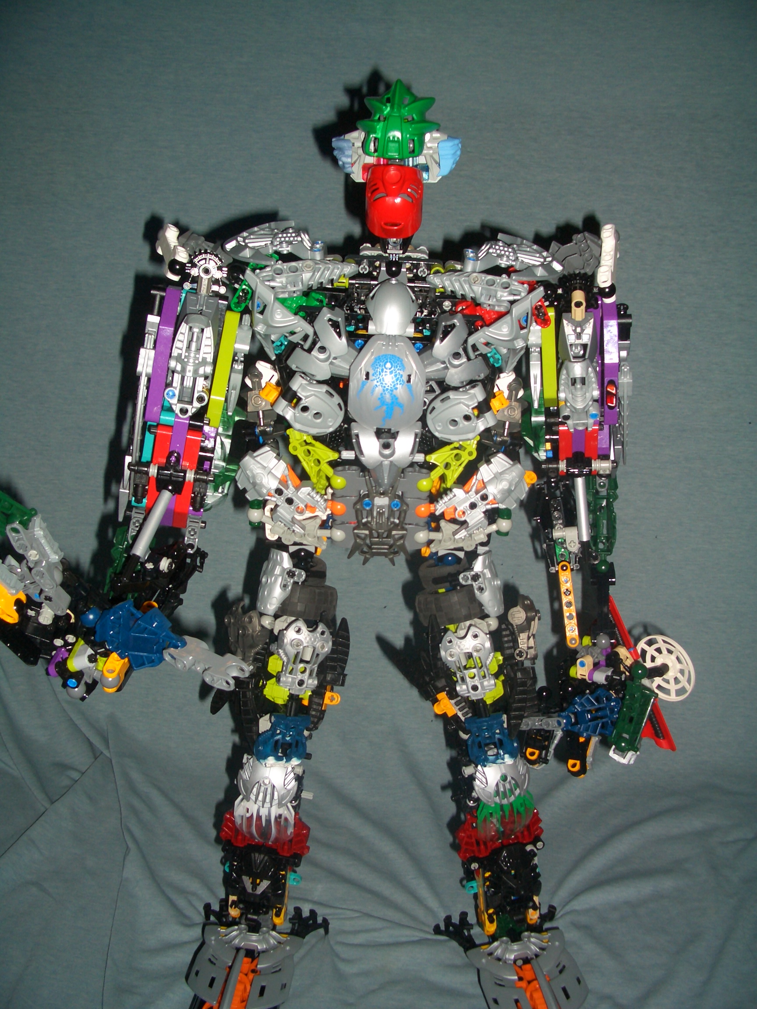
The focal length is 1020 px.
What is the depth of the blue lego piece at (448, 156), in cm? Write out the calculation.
Edges: (448, 136), (448, 174)
True span ≈ 2.0 cm
Span in pixels = 174 - 136 = 38 px
Depth = focal length × true span / span in pixels = 1020 × 2.0 / 38 = 53.7 cm
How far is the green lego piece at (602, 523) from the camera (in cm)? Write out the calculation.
Edges: (602, 476), (602, 559)
True span ≈ 5.2 cm
Span in pixels = 559 - 476 = 83 px
Depth = focal length × true span / span in pixels = 1020 × 5.2 / 83 = 63.9 cm
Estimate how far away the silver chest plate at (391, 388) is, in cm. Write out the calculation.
Edges: (385, 334), (385, 428)
True span ≈ 5.0 cm
Span in pixels = 428 - 334 = 94 px
Depth = focal length × true span / span in pixels = 1020 × 5.0 / 94 = 54.3 cm
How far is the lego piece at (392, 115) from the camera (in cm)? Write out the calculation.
Edges: (357, 124), (439, 124)
True span ≈ 4.2 cm
Span in pixels = 439 - 357 = 82 px
Depth = focal length × true span / span in pixels = 1020 × 4.2 / 82 = 52.2 cm
